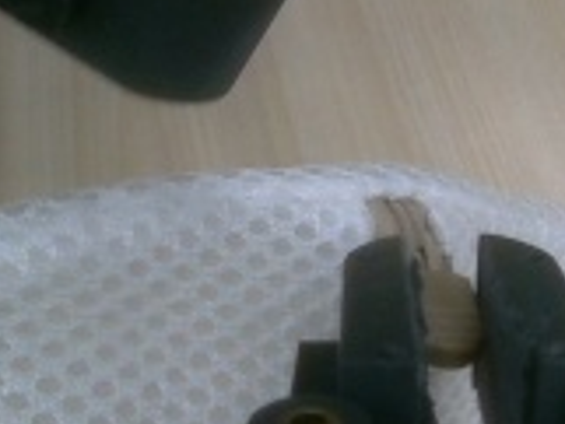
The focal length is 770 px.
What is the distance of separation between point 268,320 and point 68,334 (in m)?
0.034

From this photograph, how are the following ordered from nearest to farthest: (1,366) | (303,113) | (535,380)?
(535,380)
(1,366)
(303,113)

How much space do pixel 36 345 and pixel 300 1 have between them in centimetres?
13.6

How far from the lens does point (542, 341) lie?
69 millimetres

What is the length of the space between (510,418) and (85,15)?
0.065 m

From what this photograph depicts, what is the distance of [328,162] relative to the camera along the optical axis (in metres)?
0.198

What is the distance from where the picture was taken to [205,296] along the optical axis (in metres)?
0.132

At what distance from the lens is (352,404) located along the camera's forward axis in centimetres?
6.9

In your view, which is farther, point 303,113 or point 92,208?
point 303,113

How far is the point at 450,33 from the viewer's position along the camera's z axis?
212mm

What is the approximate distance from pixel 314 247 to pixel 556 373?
0.181 ft

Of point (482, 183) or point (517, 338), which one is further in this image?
point (482, 183)

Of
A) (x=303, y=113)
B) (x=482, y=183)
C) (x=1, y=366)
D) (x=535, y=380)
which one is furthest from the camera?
(x=303, y=113)

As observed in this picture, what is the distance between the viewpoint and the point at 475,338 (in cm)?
8.6

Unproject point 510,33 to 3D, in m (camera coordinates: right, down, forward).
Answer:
(0.064, -0.050, 0.208)

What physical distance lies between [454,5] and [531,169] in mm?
58

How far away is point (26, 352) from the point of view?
0.129m

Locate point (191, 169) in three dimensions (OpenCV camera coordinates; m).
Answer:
(-0.023, -0.011, 0.204)

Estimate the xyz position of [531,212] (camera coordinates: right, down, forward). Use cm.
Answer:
(5.9, 0.0, 17.6)

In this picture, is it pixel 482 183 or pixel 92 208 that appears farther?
pixel 482 183

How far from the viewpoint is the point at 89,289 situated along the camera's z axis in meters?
0.130

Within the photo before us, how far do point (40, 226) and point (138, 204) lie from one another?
0.051 ft

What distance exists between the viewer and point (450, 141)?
19.5 cm
